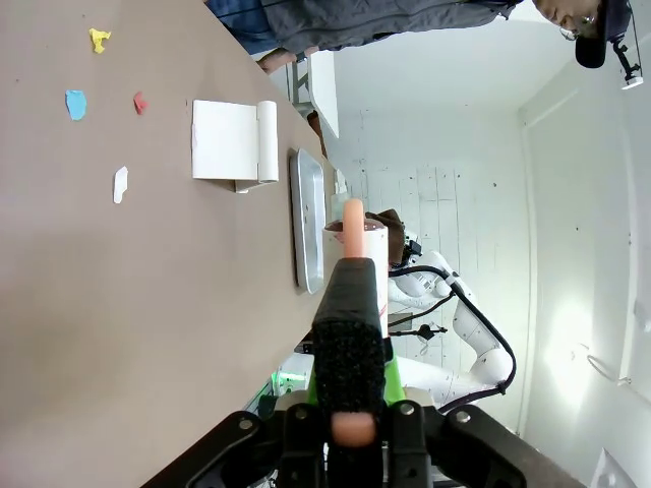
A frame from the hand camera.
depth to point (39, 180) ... 0.7 ft.
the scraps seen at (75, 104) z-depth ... 0.8 ft.
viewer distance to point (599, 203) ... 7.2 ft.
